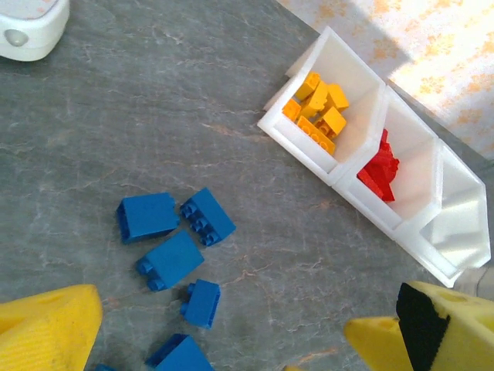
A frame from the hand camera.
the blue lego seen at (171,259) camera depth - 24.0 cm
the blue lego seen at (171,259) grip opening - 3.2 cm
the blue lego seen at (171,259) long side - 4.9 cm
